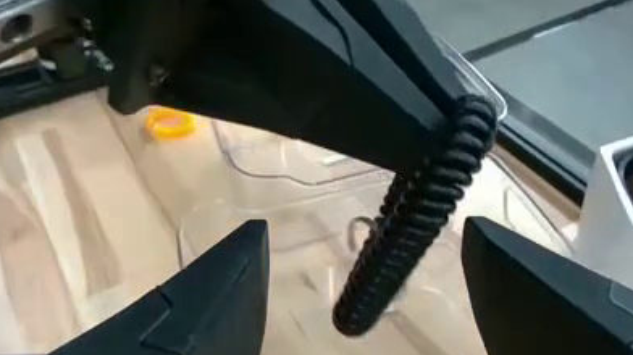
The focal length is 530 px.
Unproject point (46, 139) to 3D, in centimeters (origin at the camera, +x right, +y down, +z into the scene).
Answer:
(-29.4, -4.2, 57.2)

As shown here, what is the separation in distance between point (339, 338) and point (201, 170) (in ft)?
0.760

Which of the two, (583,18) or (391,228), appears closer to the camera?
(391,228)

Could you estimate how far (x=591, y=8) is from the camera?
2676 millimetres

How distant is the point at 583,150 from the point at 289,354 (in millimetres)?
1830

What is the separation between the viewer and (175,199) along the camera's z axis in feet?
1.703

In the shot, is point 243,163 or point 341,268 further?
point 243,163

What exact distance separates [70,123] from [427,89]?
567mm

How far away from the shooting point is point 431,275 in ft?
1.529

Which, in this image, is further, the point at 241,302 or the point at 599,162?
the point at 599,162

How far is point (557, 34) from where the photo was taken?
8.171 feet

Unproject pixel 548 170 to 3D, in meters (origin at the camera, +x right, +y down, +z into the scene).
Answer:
(0.246, -0.008, 0.549)

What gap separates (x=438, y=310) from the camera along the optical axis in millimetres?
440

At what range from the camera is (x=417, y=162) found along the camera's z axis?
4.42 inches

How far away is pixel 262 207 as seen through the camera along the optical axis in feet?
1.691

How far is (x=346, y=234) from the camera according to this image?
0.494m

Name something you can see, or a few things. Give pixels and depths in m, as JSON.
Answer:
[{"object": "black spring keychain", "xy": [414, 218], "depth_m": 0.106}]

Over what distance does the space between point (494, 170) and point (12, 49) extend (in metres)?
0.529
